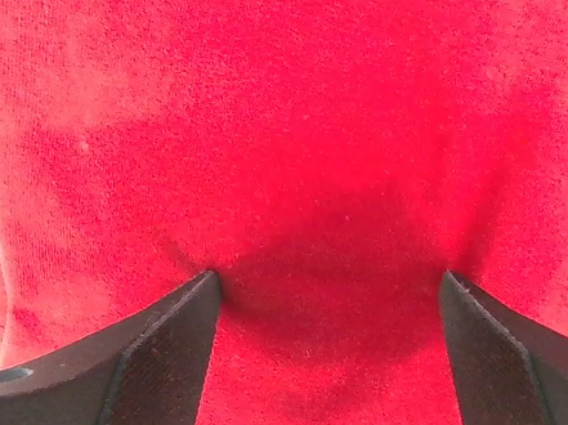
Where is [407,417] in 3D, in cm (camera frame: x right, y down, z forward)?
(4.2, 6.9, 16.6)

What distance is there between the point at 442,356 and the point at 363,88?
8.8 centimetres

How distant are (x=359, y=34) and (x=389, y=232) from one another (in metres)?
0.054

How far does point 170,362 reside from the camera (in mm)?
108

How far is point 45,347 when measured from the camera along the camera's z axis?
6.50 inches

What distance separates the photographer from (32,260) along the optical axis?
155 mm

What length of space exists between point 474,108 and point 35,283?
0.136m

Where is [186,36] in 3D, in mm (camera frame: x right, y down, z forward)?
(-24, -44, 129)

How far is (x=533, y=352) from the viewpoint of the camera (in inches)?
3.25

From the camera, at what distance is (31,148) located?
5.62 inches

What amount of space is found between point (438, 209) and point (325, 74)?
4.8cm

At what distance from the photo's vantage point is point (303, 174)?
0.138 metres

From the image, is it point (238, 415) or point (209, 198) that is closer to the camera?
point (209, 198)

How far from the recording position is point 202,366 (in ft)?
0.437

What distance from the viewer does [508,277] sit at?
0.466 ft

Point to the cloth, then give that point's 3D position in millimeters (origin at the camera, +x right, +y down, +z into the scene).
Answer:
(332, 95), at (13, -30, 130)

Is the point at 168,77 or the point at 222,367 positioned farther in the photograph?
the point at 222,367
